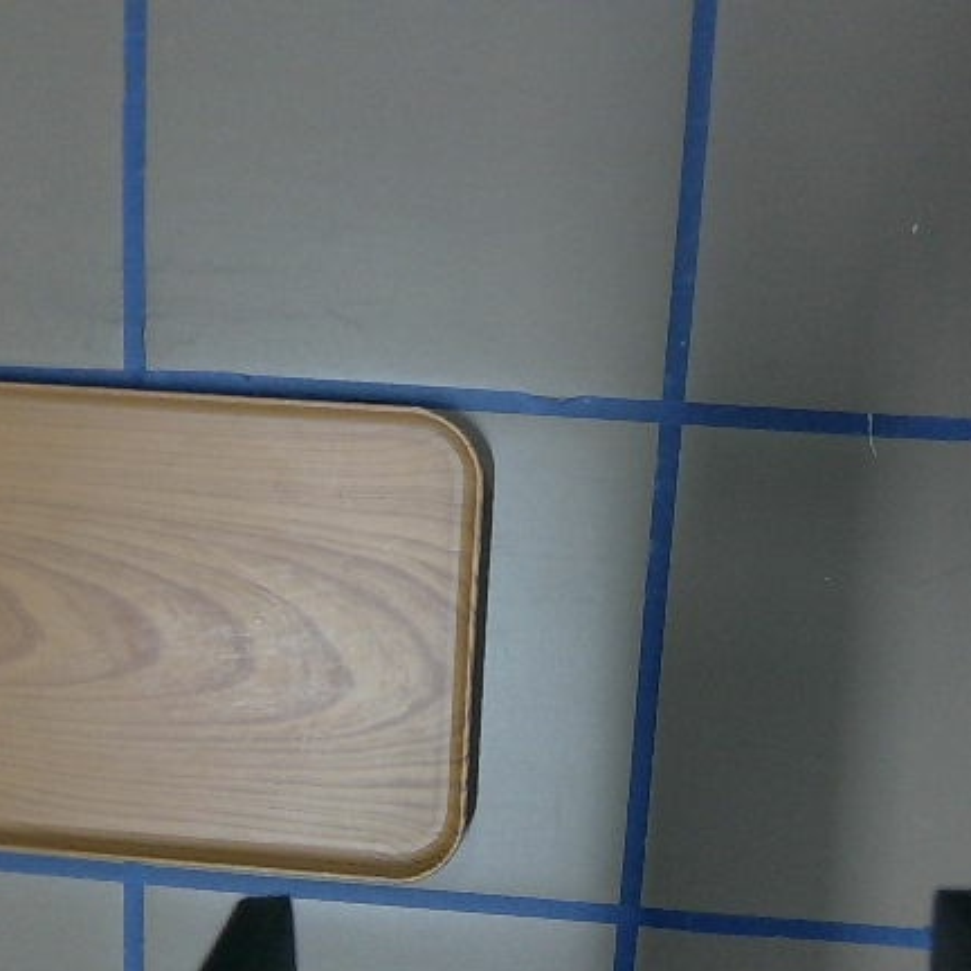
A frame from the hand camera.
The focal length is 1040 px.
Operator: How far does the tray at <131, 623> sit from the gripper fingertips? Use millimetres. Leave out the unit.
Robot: 385
